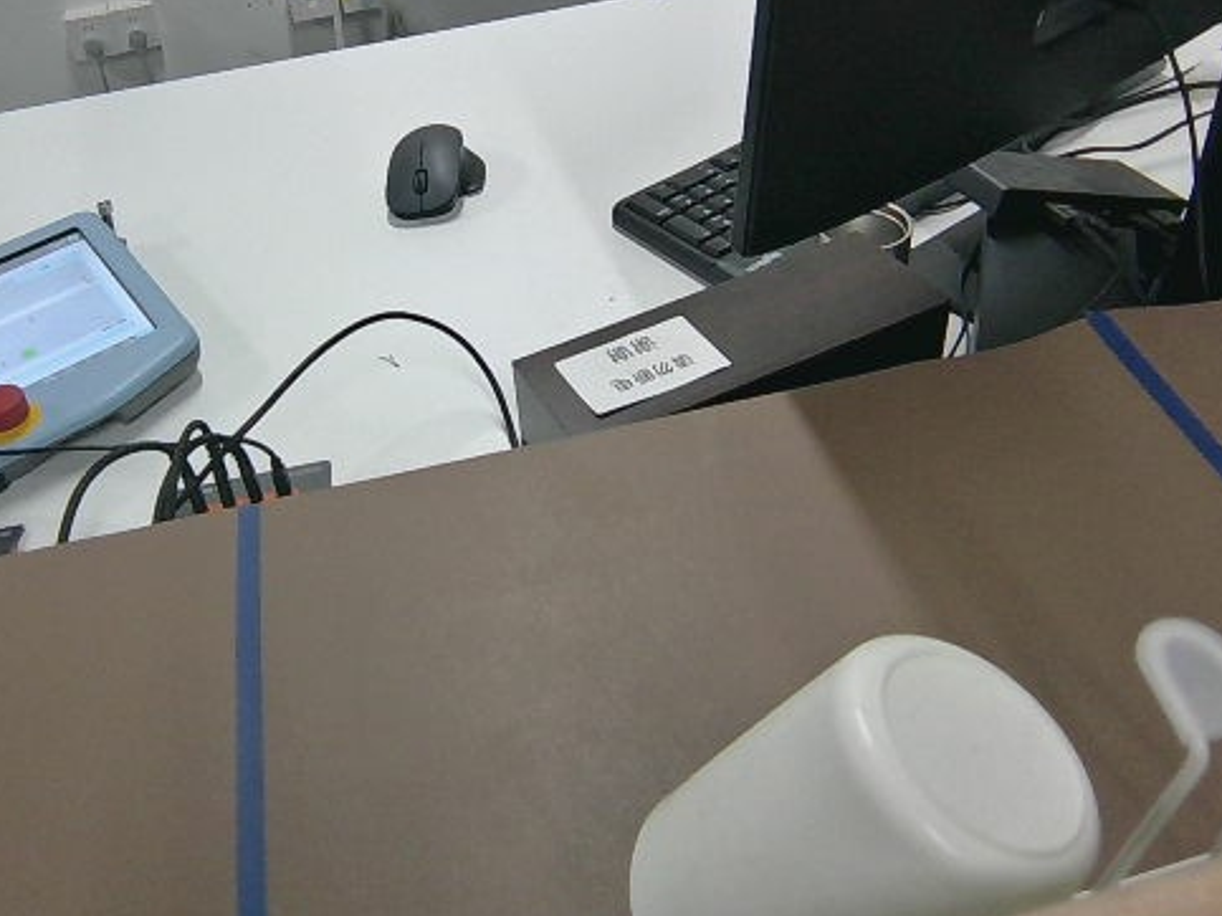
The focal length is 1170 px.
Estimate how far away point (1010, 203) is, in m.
0.70
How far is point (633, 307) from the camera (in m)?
0.77
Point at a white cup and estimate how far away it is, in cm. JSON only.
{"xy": [912, 800], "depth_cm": 21.9}
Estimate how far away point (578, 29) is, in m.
1.10
